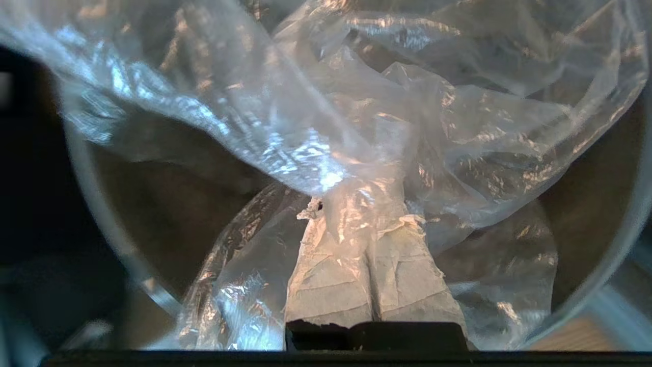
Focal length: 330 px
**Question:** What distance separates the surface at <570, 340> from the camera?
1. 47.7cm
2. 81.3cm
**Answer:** 1

